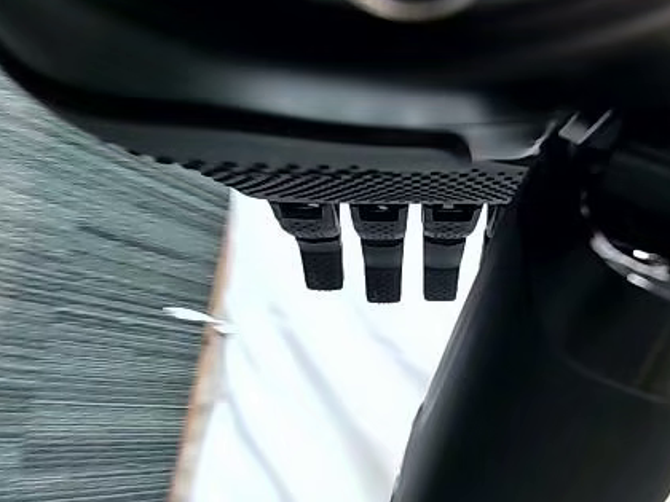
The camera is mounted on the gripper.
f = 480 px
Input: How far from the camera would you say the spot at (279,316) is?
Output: 0.297m
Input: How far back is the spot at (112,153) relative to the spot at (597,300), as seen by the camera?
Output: 0.667m
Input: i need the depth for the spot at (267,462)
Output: 0.284m
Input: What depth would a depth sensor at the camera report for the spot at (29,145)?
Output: 0.653m
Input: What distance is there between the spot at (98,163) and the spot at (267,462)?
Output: 0.553m
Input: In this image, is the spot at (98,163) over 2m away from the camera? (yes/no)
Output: no
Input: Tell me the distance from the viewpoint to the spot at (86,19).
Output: 0.054m
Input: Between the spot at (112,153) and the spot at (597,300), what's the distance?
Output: 0.753m
